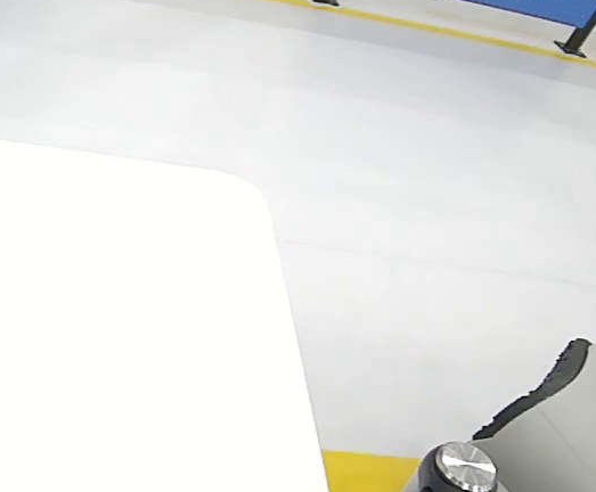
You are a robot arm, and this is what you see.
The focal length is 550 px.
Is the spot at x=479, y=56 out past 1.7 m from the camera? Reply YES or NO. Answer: YES
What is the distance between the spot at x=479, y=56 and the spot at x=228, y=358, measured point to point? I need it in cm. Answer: Somewhere around 291.8 cm.
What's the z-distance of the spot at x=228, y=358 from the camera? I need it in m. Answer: Looks like 0.403 m.
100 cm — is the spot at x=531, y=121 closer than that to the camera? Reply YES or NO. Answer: NO
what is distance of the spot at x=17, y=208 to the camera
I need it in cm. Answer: 43.5 cm, roughly.
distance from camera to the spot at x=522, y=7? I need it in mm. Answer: The spot at x=522, y=7 sits about 3192 mm away.
